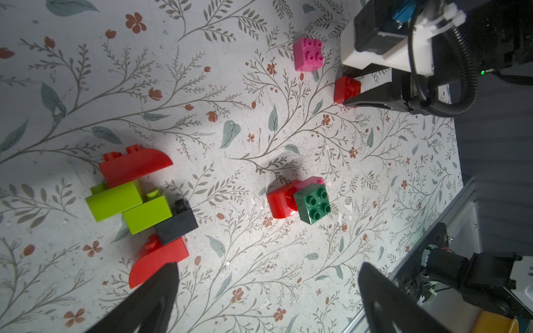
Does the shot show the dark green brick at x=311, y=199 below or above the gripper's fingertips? above
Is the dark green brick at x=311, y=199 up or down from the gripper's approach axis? down
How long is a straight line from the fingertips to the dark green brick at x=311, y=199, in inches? 4.5
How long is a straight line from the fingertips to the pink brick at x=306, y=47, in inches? 9.6
